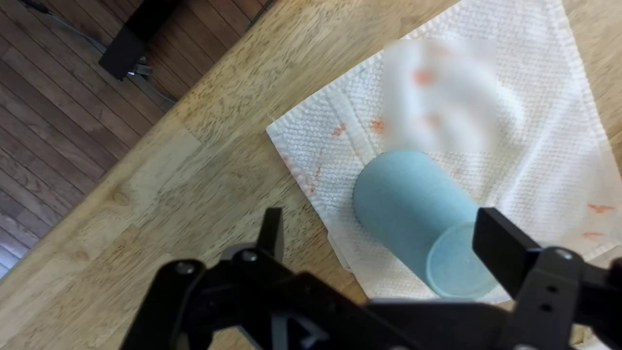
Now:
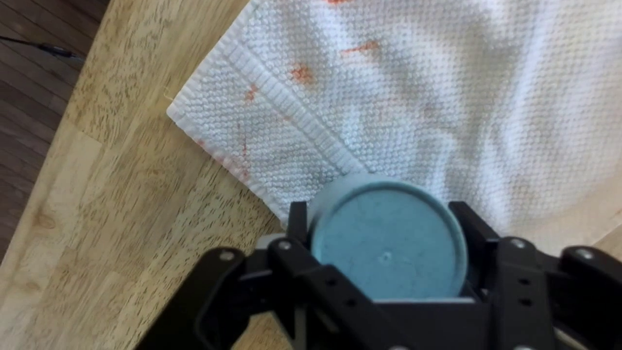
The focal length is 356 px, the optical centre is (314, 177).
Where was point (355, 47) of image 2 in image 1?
[423, 117]
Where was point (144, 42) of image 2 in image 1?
[268, 73]
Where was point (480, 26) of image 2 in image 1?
[507, 126]
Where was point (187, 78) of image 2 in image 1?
[293, 107]
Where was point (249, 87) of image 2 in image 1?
[338, 126]
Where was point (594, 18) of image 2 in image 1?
[571, 138]
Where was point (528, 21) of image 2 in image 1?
[536, 132]
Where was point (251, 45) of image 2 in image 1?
[351, 96]
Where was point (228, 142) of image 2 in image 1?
[308, 163]
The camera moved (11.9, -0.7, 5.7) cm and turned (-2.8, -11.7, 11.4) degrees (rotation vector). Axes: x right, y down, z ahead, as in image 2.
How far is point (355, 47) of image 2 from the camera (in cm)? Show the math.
In image 1: (423, 117)
Lens distortion: small
Without the rotation = (423, 117) rotated by (2.8, 11.7, -11.4) degrees = (493, 63)
Disparity in x = 493 - 355 = 138 px
Pixels from centre = 493 - 314 = 179 px
Depth = (focal length × move right - pixels from centre × move ahead) / disparity = (356 × 11.9 - 179 × 5.7) / 138 = (4236.4 - 1020.3) / 138 = 3216.1 / 138 = 23.3 cm
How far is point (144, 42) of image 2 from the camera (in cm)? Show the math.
In image 1: (268, 73)
Lens distortion: small
Without the rotation = (268, 73) rotated by (2.8, 11.7, -11.4) degrees = (319, 59)
Disparity in x = 319 - 144 = 175 px
Pixels from centre = 319 - 314 = 5 px
Depth = (focal length × move right - pixels from centre × move ahead) / disparity = (356 × 11.9 - 5 × 5.7) / 175 = (4236.4 - 28.5) / 175 = 4207.9 / 175 = 24.0 cm
